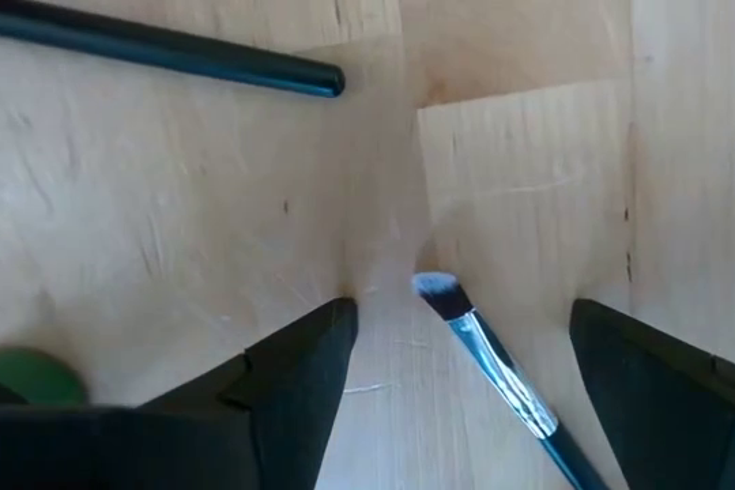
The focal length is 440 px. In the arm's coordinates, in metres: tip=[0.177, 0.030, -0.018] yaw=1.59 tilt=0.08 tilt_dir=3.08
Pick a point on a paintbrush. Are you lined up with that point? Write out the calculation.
Paintbrush: at (440, 290)
Going straight down, the gripper lands at: (467, 316)
Gap right in the image ≈ -0.007 m
Gap up in the image ≈ 0.009 m
Image right, in the arm's axes = (cos(yaw), sin(yaw)) = (cos(1.59), sin(1.59)) = (-0.019, 1.000)
Image up, in the arm's axes = (-sin(yaw), cos(yaw)) = (-1.000, -0.019)
Move = gap right * image right + gap up * image up = -0.007 * (-0.019, 1.000) + 0.009 * (-1.000, -0.019) = (-0.009, -0.007) m
Target = tip + move = (0.177, 0.030) + (-0.009, -0.007) = (0.168, 0.023) m
Length of the move = sqrt((-0.009)^2 + (-0.007)^2) = 0.011 m
Lined up (within 0.02 m)? 0.011 < 0.02, so yes
